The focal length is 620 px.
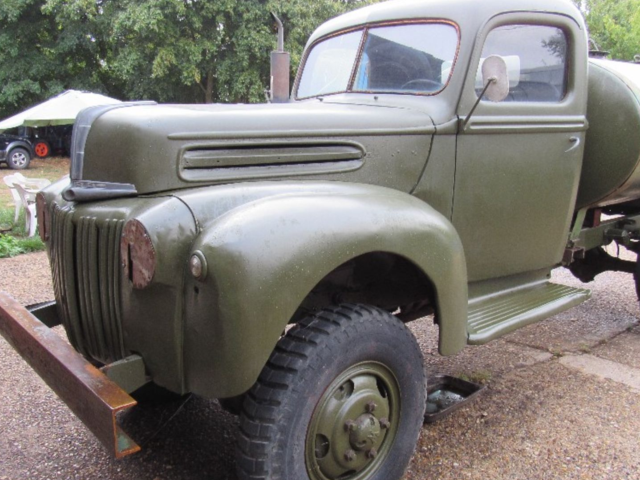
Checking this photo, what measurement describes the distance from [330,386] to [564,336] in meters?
2.91

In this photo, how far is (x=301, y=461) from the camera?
2.07 meters

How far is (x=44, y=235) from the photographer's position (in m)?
2.71

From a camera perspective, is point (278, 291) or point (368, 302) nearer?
point (278, 291)

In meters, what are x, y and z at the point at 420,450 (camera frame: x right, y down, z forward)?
(0.46, 0.97, 2.84)

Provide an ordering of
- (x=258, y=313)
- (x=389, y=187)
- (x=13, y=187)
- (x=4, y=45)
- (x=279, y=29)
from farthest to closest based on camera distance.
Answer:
(x=4, y=45)
(x=13, y=187)
(x=279, y=29)
(x=389, y=187)
(x=258, y=313)

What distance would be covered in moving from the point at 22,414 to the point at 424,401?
211 centimetres

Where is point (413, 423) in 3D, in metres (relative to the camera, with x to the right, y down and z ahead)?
(0.37, 0.73, 2.45)

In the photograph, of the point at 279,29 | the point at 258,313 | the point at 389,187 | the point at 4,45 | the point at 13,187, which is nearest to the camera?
the point at 258,313

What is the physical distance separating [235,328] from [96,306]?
0.69 m

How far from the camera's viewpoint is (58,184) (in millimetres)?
2800

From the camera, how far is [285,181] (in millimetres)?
2372

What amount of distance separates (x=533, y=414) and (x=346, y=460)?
143 centimetres

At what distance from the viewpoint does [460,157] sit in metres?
2.94

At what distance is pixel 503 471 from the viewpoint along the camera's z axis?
105 inches

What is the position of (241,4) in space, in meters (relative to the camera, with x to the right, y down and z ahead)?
(-1.84, -5.52, 14.76)

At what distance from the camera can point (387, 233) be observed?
89.7 inches

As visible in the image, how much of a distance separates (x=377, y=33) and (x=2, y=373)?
9.60 feet

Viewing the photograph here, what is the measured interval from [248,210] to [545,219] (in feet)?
6.49

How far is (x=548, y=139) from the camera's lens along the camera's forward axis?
3.25m

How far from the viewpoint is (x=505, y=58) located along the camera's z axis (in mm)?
3103

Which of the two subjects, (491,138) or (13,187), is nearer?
(491,138)
